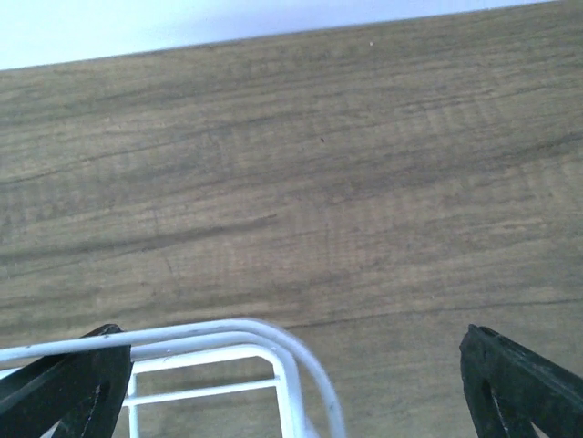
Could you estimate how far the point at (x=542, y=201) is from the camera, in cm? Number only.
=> 18.7
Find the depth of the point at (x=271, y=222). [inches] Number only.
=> 7.4
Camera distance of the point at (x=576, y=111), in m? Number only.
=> 0.197
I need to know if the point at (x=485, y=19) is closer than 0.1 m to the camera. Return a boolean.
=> false
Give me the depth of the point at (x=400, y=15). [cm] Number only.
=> 21.0
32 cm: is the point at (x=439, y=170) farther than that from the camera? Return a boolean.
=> false
